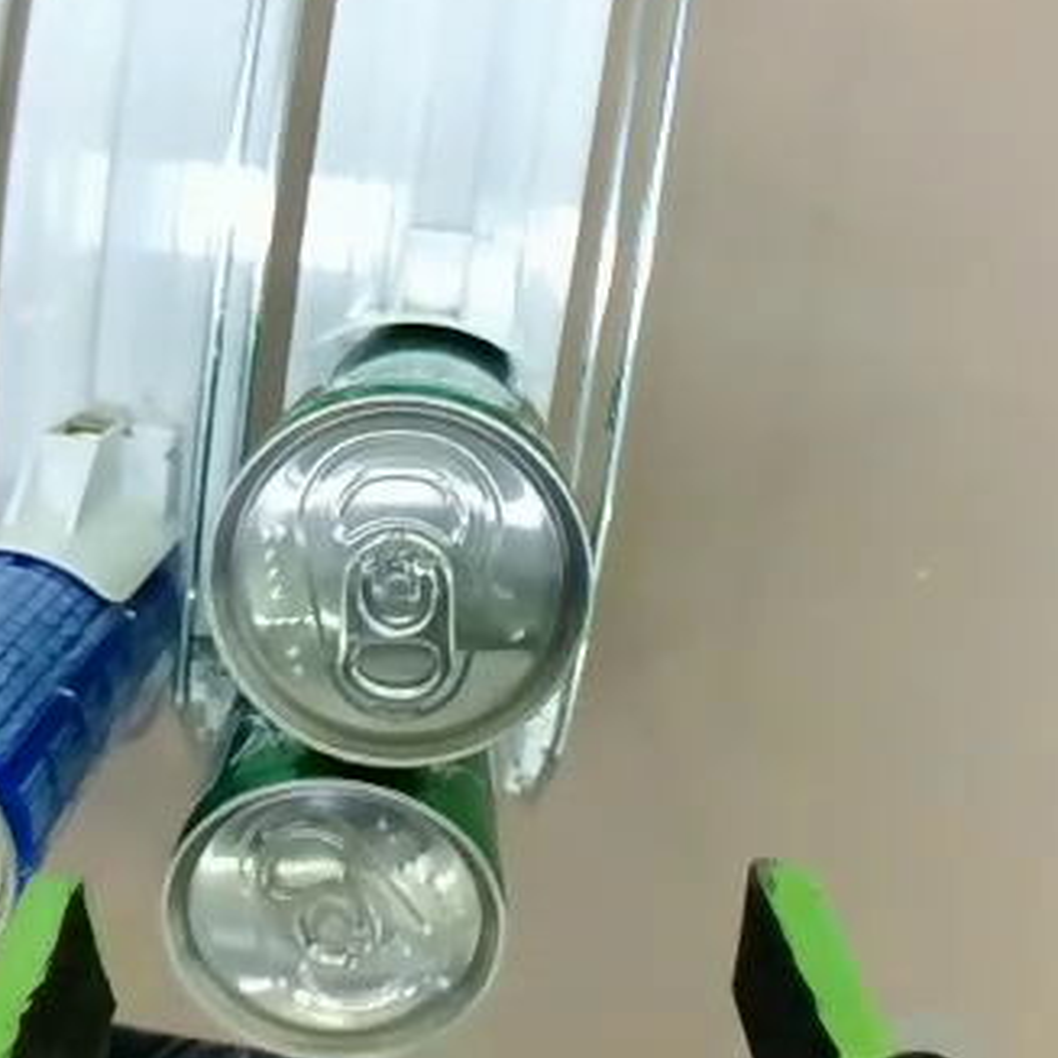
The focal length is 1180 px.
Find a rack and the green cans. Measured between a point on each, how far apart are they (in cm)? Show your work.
Rack: at (480, 11), depth ≈ 26.0 cm
Green cans: at (399, 564), depth ≈ 15.3 cm
Offset across the image ≈ 12.7 cm
Depth offset = 26.0 − 15.3 = 10.7 cm
Straight-line distance = √(offset across the image² + depth offset²) = √(12.7² + 10.7²) = 16.6 cm
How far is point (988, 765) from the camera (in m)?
0.318
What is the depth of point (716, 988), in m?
0.338
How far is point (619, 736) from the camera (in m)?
0.314
